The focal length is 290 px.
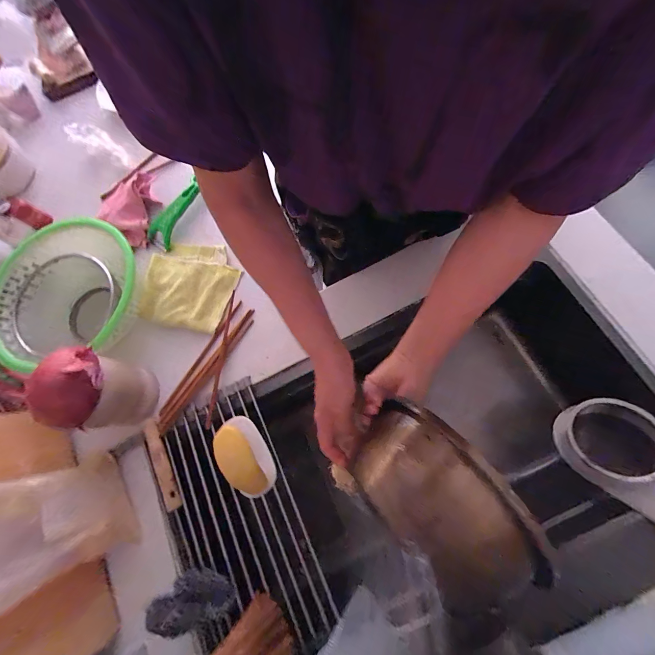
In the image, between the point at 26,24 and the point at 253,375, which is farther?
the point at 26,24

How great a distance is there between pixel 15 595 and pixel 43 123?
1032mm

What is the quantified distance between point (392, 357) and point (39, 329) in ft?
2.075

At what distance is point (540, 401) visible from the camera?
631 millimetres

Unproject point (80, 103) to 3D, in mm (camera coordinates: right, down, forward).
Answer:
(-626, -567, 732)

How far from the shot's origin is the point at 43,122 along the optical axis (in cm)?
77.0

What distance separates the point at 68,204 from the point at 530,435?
4.081ft

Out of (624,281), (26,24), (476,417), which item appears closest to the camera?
(624,281)

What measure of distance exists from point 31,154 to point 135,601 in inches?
38.59

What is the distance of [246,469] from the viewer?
41.3 centimetres

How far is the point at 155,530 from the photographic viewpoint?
0.468 metres

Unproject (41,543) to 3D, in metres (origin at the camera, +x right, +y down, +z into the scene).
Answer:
(-0.371, 0.279, 0.374)

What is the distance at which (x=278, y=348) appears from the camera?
501mm

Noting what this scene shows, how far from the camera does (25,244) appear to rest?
0.511m

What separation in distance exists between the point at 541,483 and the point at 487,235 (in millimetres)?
502

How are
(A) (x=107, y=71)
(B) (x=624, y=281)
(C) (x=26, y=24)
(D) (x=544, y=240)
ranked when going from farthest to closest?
(C) (x=26, y=24) > (B) (x=624, y=281) > (D) (x=544, y=240) > (A) (x=107, y=71)

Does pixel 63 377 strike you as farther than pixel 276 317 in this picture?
No

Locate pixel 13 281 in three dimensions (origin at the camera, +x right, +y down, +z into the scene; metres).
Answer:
(-0.569, -0.083, 0.524)

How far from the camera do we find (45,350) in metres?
0.531

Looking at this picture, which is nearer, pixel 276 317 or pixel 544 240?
pixel 544 240

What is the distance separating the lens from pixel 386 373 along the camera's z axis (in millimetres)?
395

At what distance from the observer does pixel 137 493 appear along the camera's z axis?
46.6 cm

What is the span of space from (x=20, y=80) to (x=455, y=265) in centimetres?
117.1
